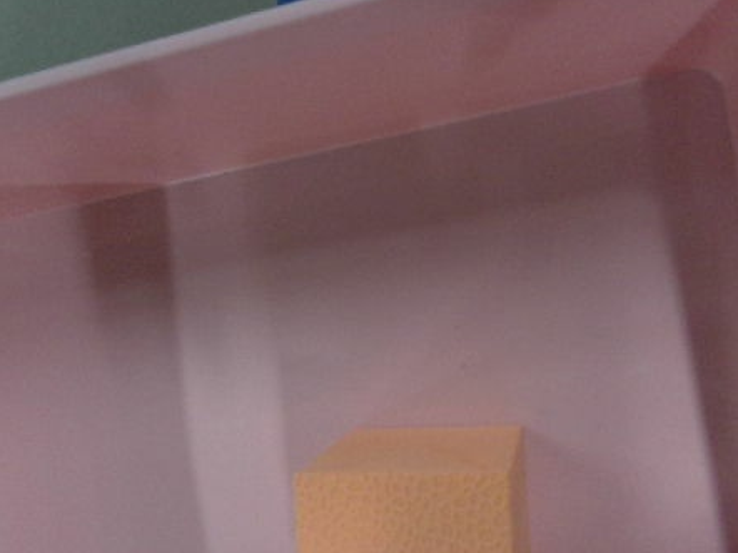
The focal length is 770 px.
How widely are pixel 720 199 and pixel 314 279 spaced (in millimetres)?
148

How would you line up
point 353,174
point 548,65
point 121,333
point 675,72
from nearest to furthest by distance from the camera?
point 548,65 → point 675,72 → point 353,174 → point 121,333

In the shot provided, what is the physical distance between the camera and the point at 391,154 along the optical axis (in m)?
0.29

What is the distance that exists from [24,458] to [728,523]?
0.28 meters

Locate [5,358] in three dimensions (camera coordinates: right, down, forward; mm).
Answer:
(-154, 35, 334)

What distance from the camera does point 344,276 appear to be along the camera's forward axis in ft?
0.96

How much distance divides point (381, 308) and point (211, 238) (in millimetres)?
74

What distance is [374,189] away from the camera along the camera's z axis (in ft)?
0.94

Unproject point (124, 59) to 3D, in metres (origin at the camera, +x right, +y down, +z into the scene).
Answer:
(-0.059, -0.052, 0.187)

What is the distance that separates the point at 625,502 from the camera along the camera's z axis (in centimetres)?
27.0

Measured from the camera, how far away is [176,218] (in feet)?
1.01

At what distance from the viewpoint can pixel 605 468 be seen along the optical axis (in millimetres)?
271

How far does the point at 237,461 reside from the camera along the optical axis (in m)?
0.31

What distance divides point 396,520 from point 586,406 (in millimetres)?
91

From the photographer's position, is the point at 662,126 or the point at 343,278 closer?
the point at 662,126

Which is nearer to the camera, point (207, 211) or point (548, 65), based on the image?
point (548, 65)

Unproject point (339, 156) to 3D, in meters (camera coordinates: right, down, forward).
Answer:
(-0.011, -0.046, 0.291)

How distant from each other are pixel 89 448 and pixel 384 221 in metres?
0.16

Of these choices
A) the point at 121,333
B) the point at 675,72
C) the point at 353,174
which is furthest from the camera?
the point at 121,333

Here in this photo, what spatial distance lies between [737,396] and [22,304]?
0.927 feet

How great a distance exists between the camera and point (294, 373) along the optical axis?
0.978ft

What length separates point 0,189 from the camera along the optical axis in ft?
0.93
